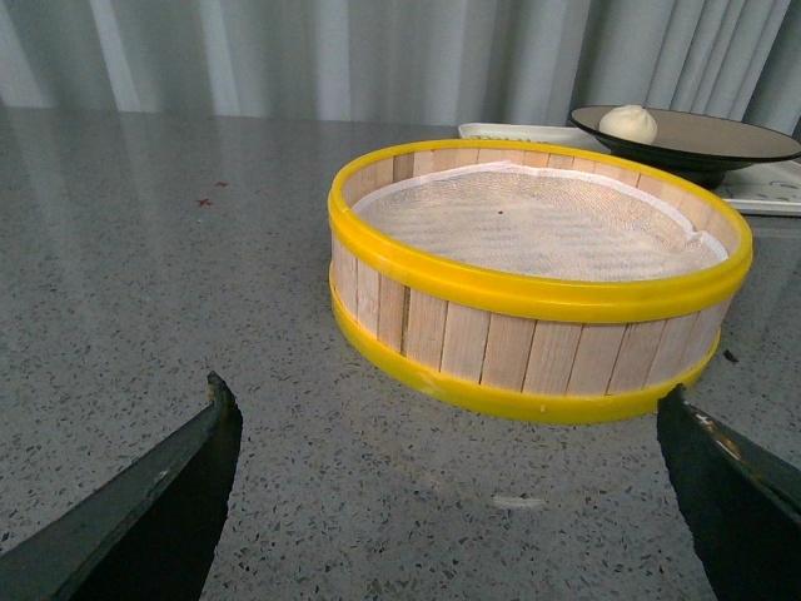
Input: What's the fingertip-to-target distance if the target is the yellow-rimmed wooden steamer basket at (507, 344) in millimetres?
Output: 99
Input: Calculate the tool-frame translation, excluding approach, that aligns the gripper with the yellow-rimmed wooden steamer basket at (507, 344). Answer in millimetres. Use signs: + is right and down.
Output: 33, 40
